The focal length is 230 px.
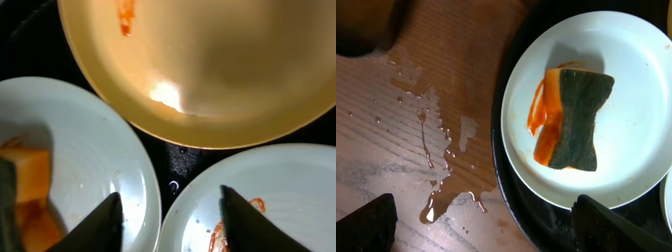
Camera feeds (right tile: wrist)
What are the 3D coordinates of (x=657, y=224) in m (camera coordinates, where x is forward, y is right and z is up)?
(0.265, 0.170, -0.110)

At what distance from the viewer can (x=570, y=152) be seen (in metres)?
0.197

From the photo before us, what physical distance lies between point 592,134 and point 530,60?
8.5 centimetres

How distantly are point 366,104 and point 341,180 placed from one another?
0.079 metres

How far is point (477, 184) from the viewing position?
0.748 feet

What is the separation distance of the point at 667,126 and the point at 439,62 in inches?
9.21

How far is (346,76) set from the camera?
193 mm

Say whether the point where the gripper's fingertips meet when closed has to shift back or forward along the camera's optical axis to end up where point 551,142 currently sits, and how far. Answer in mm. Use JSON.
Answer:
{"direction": "forward", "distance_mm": 111}

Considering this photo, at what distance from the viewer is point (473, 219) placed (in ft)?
0.763

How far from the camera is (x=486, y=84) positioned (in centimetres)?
21.5

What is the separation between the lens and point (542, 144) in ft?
0.714

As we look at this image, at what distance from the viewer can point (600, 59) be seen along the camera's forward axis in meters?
0.227

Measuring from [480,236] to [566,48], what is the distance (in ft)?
0.680

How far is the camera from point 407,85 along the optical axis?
7.99 inches

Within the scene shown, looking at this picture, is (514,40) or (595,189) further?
(595,189)

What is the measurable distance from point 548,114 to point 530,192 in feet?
0.262

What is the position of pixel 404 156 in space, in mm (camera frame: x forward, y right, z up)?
(212, -96, -29)

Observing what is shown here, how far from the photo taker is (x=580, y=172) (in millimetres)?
241

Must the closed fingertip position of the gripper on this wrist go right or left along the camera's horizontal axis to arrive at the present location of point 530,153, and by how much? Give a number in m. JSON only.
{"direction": "right", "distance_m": 0.035}

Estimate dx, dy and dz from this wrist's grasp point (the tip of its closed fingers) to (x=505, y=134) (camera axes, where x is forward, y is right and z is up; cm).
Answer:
(11.0, 1.0, 2.6)

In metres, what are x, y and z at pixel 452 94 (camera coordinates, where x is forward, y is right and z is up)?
(0.211, -0.049, 0.029)

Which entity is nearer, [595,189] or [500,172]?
[500,172]

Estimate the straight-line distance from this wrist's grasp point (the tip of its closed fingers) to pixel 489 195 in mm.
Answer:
142

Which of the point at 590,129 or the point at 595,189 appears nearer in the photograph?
the point at 590,129

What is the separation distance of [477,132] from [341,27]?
153mm
